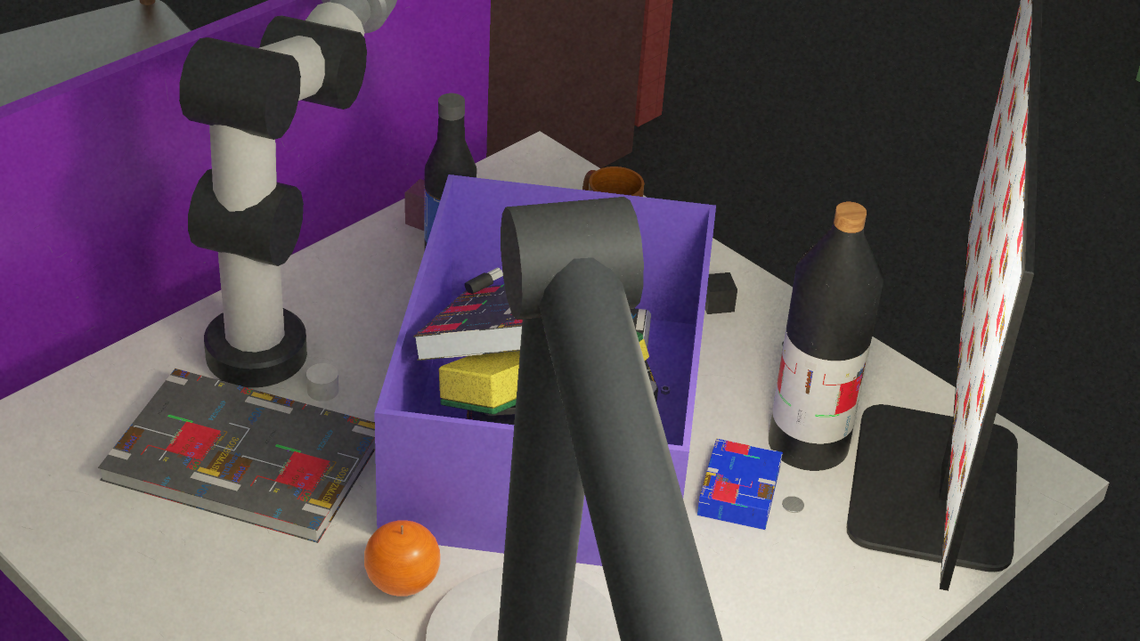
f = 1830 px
Looking at the surface at (183,571) and the cube near (720,294), what sits nearer the lens is the surface at (183,571).
In camera coordinates, the sponge near (480,382) has a depth of 178 cm.
The depth of the coin near (793,504) is 191 cm.
The image puts the cylinder near (322,382) at a depth of 199 cm.
